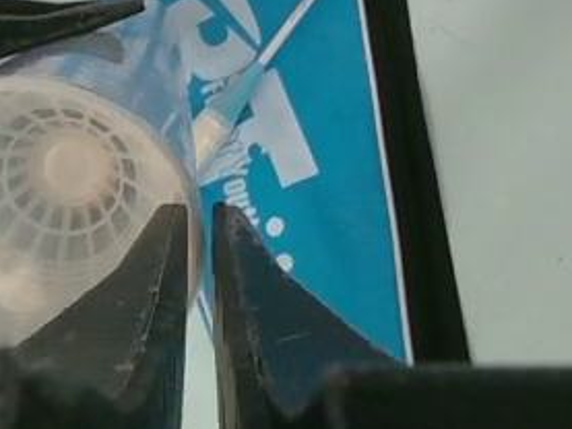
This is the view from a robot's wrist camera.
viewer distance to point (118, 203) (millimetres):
175
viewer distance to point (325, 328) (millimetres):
92
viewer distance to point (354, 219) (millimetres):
500
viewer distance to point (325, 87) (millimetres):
526
